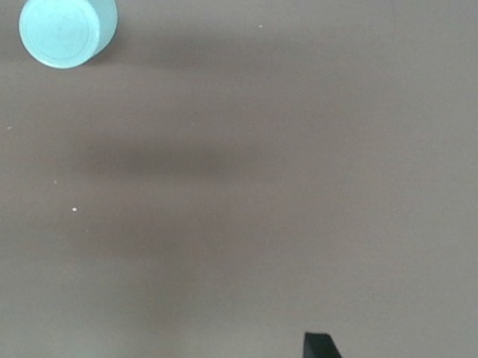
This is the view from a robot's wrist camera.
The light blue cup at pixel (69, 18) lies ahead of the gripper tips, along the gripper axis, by 22 cm.
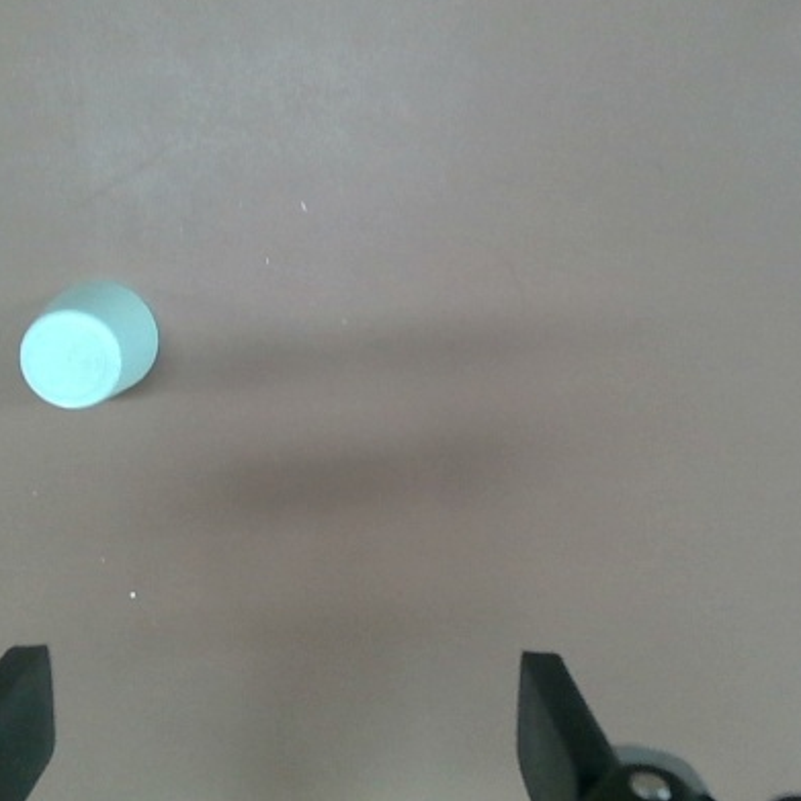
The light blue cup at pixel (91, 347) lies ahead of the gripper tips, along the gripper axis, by 29 cm.
